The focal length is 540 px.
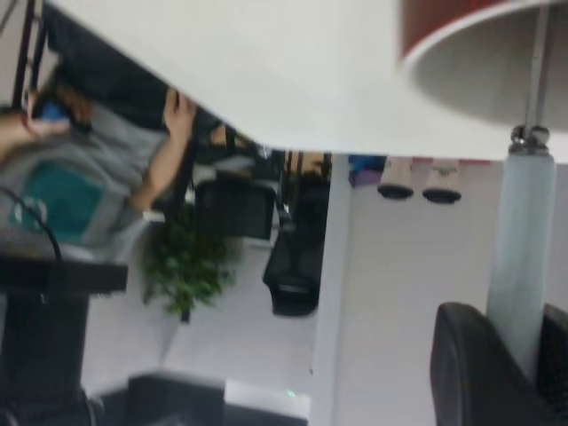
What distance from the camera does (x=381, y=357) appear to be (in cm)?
152.7

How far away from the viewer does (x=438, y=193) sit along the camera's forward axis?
1.39m

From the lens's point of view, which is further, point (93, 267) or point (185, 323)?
point (185, 323)

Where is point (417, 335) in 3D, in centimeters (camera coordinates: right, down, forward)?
(35.0, 31.9, 149.9)

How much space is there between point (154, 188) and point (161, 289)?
4.02 meters

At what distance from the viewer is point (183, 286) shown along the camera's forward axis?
209.96 inches

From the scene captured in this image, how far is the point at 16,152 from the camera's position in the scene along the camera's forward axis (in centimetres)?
134.0

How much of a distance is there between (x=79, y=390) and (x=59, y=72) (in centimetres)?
98.4

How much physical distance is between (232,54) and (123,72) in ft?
3.25

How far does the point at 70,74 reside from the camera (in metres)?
1.27

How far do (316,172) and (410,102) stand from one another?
2.99 metres

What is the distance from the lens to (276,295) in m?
3.67

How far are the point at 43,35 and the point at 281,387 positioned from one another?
4112 millimetres

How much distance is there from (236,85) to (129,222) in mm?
1265

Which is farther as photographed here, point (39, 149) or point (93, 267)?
point (39, 149)

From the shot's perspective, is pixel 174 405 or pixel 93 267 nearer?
pixel 93 267

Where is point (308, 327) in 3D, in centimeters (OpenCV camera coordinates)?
(16.4, 96.5, 485.7)

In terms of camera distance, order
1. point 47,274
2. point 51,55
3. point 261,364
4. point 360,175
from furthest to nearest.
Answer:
point 261,364
point 360,175
point 51,55
point 47,274

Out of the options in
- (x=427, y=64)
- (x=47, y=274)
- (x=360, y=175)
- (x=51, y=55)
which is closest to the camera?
(x=427, y=64)

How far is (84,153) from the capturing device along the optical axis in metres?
1.43

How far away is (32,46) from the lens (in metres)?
1.38

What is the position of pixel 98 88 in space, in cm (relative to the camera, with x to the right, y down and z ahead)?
(-44.1, -30.3, 126.5)

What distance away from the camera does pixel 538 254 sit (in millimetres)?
109
